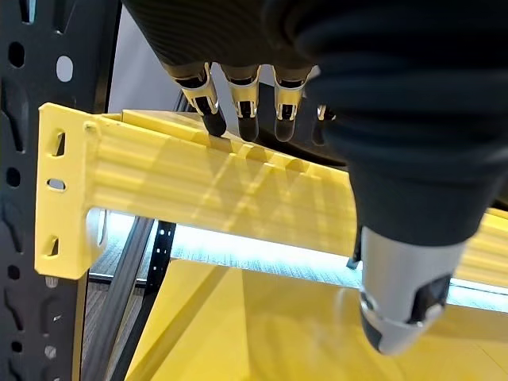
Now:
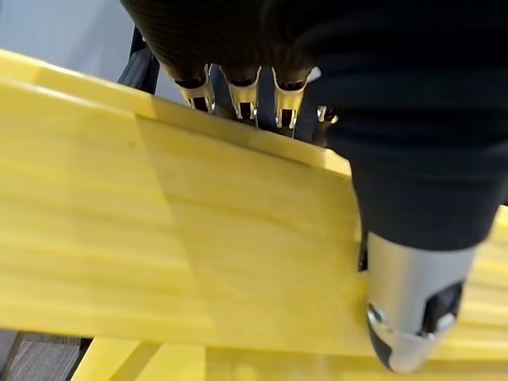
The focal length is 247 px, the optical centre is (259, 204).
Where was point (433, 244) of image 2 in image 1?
on the gripper
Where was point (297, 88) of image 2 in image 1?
on the gripper
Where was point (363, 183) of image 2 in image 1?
on the gripper
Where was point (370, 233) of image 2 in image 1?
on the gripper
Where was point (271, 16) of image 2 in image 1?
on the gripper
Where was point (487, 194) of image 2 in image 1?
on the gripper
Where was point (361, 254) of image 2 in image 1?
on the gripper
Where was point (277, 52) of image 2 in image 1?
on the gripper
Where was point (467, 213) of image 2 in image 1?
on the gripper
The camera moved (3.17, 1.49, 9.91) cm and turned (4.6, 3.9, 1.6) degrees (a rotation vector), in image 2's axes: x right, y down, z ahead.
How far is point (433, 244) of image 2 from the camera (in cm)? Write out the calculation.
Match in image 1: it moves with the camera, so can't triangulate
Depth ≈ 7.0 cm
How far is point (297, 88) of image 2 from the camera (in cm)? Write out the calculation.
Match in image 1: it moves with the camera, so can't triangulate
Depth ≈ 12.8 cm
